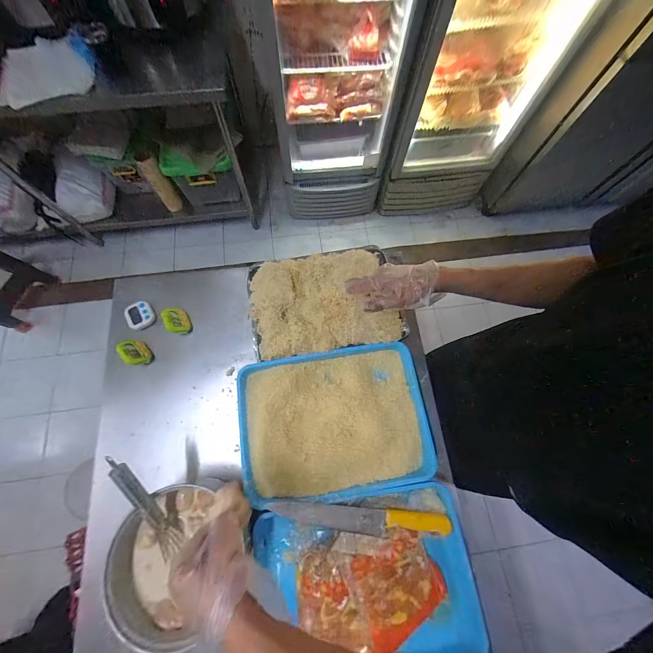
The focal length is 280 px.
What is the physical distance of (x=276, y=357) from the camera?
65.2 cm

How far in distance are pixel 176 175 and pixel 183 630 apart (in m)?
1.654

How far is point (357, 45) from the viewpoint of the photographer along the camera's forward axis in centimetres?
103.5

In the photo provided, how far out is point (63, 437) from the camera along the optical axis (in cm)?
137.6

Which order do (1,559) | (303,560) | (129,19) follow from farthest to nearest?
(1,559) > (129,19) > (303,560)

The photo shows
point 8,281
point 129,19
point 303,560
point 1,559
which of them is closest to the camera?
point 303,560

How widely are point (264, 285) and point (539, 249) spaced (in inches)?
68.05

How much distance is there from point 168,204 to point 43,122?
511 millimetres

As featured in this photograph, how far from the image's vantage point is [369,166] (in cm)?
145.6

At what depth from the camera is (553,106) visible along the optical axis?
120.6 cm

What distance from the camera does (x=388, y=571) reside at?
0.541 m

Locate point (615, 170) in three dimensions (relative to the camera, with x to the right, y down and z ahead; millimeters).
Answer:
(1532, -829, 1486)

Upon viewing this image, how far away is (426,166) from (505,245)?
675mm

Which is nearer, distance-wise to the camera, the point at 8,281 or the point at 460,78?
the point at 460,78

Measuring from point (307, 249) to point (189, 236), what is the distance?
2.376 feet

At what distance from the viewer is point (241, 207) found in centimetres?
162.8

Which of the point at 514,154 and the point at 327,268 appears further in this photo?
the point at 514,154

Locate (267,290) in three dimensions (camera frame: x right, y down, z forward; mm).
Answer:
(-140, -86, 660)

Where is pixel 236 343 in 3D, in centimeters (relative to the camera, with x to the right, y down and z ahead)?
(-23.2, 4.3, 72.2)

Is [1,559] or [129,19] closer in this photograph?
[129,19]

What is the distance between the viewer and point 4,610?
106.9cm

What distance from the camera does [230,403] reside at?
67.7 centimetres

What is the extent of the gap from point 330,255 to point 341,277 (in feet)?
0.227
